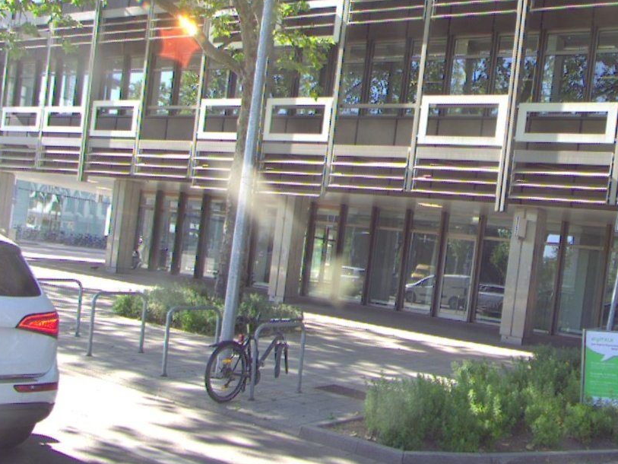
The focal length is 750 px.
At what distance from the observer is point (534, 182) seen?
16.2m

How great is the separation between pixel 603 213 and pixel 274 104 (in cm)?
920

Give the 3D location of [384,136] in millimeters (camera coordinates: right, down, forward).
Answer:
(2022, -2401, 19883)

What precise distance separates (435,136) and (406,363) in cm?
761

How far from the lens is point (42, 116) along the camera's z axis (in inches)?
1081

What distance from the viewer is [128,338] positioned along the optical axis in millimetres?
12816

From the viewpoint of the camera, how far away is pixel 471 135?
18210 mm

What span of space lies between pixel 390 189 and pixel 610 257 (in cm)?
616

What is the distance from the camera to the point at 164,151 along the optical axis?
23510mm

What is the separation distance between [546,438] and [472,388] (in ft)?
3.28

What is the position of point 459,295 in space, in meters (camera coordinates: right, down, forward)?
(4.71, 1.90, 23.01)

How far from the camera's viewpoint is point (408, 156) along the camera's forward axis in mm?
18100

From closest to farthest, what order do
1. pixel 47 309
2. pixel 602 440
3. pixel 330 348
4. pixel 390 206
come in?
pixel 47 309, pixel 602 440, pixel 330 348, pixel 390 206

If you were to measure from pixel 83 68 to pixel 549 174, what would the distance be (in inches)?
738

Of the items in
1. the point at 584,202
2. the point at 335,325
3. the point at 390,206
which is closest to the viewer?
the point at 584,202

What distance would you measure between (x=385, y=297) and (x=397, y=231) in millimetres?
4000

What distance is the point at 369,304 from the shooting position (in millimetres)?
23462

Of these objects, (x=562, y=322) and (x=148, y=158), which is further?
(x=148, y=158)

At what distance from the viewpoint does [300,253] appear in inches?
880

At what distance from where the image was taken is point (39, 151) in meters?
27.5

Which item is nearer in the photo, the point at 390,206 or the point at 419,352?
the point at 419,352

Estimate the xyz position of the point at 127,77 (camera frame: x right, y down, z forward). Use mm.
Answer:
(-5974, -4933, 26932)
